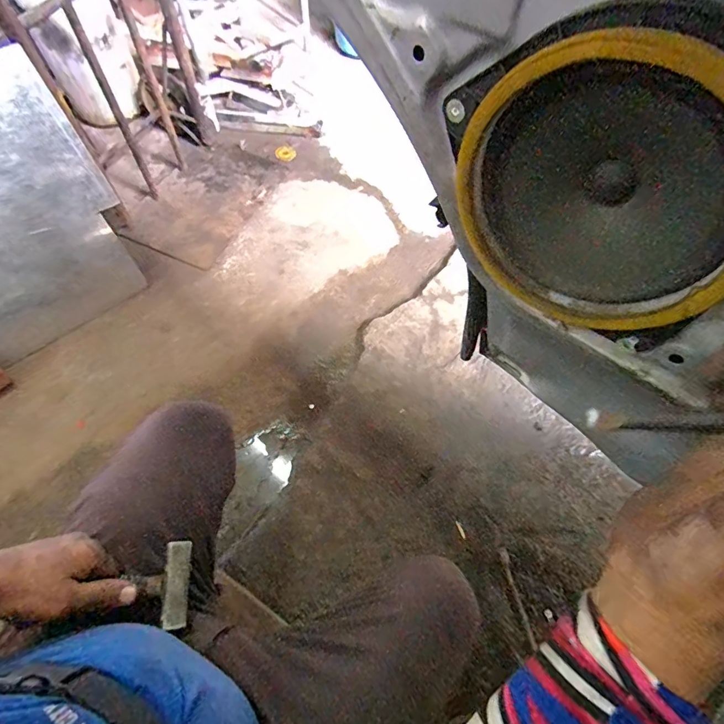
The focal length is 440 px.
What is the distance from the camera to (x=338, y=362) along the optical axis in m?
1.049

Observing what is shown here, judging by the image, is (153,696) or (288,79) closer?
(153,696)

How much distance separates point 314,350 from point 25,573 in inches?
29.66

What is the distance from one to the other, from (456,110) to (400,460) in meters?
0.756

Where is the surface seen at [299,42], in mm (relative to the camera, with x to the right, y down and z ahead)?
(-236, -1201, 1644)

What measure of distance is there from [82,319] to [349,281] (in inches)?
27.31

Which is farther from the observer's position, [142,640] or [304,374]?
[304,374]

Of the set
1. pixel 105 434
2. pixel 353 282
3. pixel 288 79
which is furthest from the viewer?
pixel 288 79

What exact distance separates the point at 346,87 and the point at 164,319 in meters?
1.064

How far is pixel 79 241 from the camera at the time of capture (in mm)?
1004

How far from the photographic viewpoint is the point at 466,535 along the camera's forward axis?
81.5 cm

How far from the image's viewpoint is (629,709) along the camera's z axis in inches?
6.74

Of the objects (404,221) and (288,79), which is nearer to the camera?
(404,221)

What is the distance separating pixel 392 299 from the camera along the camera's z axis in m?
1.127

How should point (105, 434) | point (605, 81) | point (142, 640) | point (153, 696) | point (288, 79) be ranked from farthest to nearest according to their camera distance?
point (288, 79)
point (105, 434)
point (142, 640)
point (153, 696)
point (605, 81)

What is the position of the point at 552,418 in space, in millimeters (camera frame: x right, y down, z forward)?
(412, 121, 947)

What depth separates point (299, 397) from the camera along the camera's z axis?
1009 mm

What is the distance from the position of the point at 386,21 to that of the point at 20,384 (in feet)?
3.775

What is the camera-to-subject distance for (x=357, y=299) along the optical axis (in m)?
1.135

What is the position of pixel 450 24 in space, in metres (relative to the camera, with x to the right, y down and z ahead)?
(0.049, -0.187, 0.242)

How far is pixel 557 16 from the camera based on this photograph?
0.676 ft

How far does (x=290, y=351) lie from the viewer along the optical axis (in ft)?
3.557

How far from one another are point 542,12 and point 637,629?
0.281 meters
